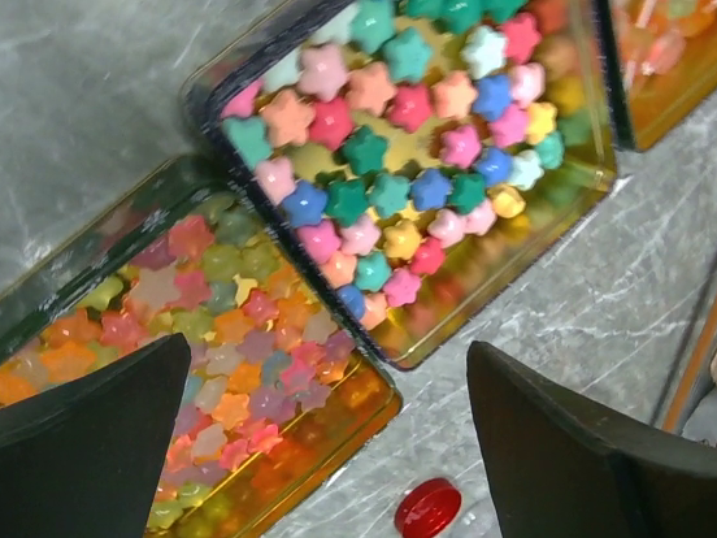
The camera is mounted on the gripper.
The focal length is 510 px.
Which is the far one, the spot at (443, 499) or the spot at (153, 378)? the spot at (443, 499)
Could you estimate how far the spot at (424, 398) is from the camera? 378 millimeters
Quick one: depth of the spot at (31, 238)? 204 millimeters
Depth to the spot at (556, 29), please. 262 millimeters
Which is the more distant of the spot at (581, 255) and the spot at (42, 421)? the spot at (581, 255)
